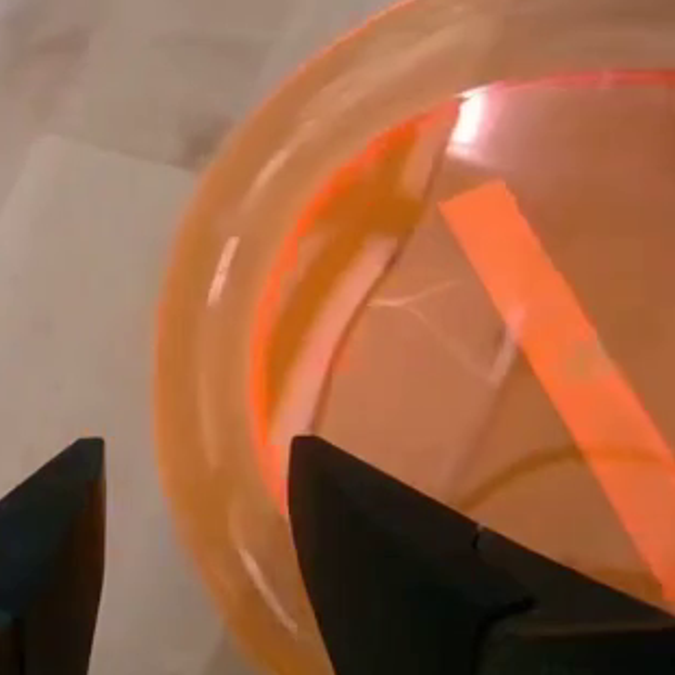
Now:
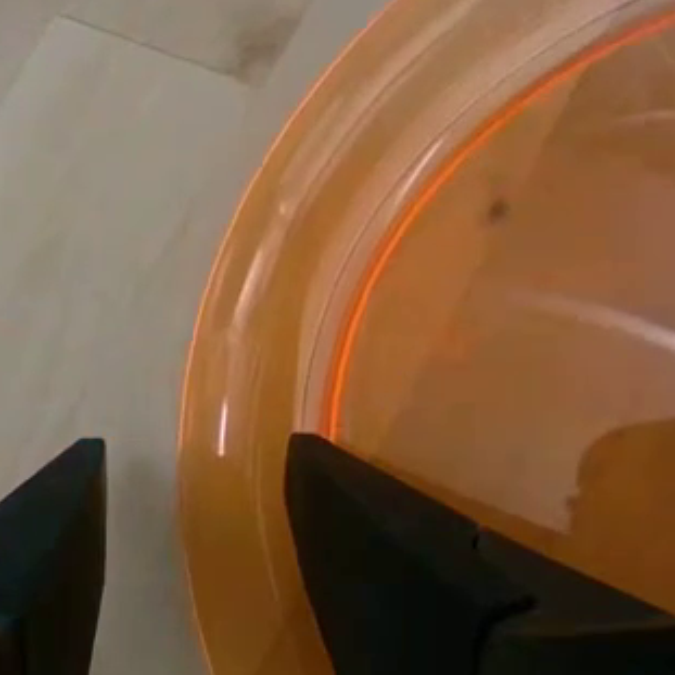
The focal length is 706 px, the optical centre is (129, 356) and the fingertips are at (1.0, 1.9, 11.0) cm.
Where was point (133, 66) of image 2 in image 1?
[104, 169]
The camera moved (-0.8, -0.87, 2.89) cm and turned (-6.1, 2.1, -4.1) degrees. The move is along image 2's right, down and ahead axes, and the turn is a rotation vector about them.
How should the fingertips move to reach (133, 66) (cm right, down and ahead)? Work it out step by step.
Same point in image 1: (104, 169)
Lens distortion: small
Without the rotation = (104, 169) rotated by (6.1, -2.1, 4.1) degrees = (93, 83)
Disparity in x = 93 − 133 = -40 px
Pixels from centre = 93 − 129 = -36 px
Depth = (focal length × move right − pixels from centre × move ahead) ÷ disparity = (706 × (-0.8) − (-36) × 2.89) ÷ (-40) = (-564.8 − (-104.04)) ÷ (-40) = -460.76 ÷ (-40) = 11.5 cm
Right of the camera = (x − centre x) × depth ÷ focal length = (133 − 129) × 11.5 ÷ 706 = 0.1 cm
Down from the camera = (y − centre y) × depth ÷ focal length = (66 − 356) × 11.5 ÷ 706 = -4.7 cm
From the fingertips = (right, down, depth) − fingertips = (0.1, -4.7, 11.5) − (1.0, 1.9, 11.0) = (-0.9, -6.6, 0.5) cm
Is that point where the fingertips would close? no
